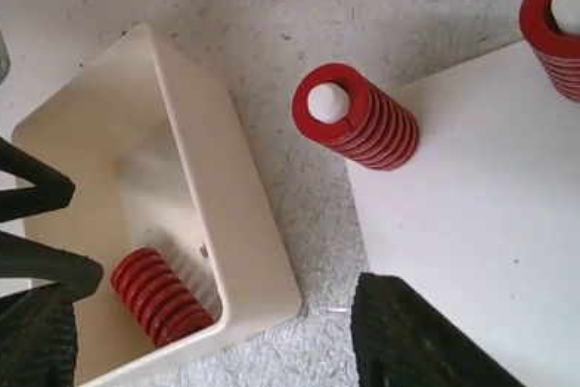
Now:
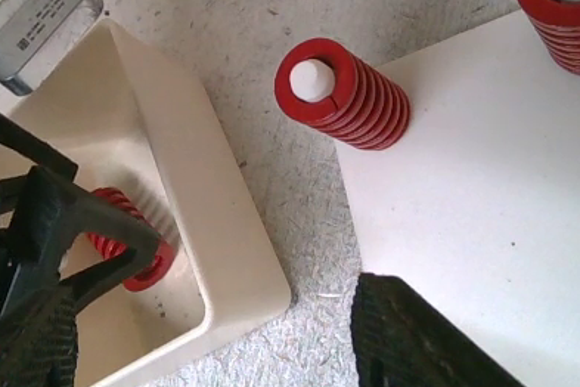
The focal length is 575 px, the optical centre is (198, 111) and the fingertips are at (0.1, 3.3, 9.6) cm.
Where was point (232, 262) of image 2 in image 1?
[248, 265]
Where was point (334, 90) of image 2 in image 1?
[349, 113]
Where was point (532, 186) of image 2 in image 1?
[535, 208]
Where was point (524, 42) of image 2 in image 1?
[528, 71]
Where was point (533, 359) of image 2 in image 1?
[535, 371]
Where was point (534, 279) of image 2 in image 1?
[537, 296]
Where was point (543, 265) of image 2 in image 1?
[546, 282]
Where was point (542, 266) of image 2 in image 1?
[544, 283]
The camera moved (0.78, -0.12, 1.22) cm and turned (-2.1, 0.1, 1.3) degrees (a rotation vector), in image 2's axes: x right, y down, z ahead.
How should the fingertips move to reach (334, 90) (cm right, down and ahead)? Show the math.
Same point in image 1: (349, 113)
Lens distortion: small
Corrected for the turn = (349, 113) rotated by (2.1, -0.1, -1.3) degrees = (348, 89)
Disparity in x = 348 - 334 = 14 px
Pixels from centre = 348 - 198 = 150 px
Depth = (focal length * move right - pixels from centre * move ahead) / disparity = (575 * 0.78 - 150 * 1.22) / 14 = (448.5 - 183) / 14 = 265.5 / 14 = 19.0 cm
Right of the camera = (x - centre x) * depth / focal length = (334 - 198) * 19.0 / 575 = 4.5 cm
Down from the camera = (y - centre y) * depth / focal length = (90 - 111) * 19.0 / 575 = -0.7 cm
Offset = (right, down, depth) - fingertips = (4.5, -0.7, 19.0) - (0.1, 3.3, 9.6) = (4.4, -4.0, 9.4) cm
Would closing now pinch that exact spot? no
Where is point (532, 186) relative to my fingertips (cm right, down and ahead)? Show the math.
Same point in image 1: (535, 208)
Lens distortion: small
Corrected for the turn = (535, 208) rotated by (2.1, -0.1, -1.3) degrees = (534, 179)
Disparity in y = 179 - 186 = -7 px, too small to triangulate
Depth ≈ 20.1 cm
Right of the camera = (x - centre x) * depth / focal length = (532 - 198) * 20.1 / 575 = 11.7 cm
Down from the camera = (y - centre y) * depth / focal length = (186 - 111) * 20.1 / 575 = 2.6 cm
Offset = (right, down, depth) - fingertips = (11.7, 2.6, 20.1) - (0.1, 3.3, 9.6) = (11.6, -0.7, 10.5) cm
Would closing now pinch that exact spot? no
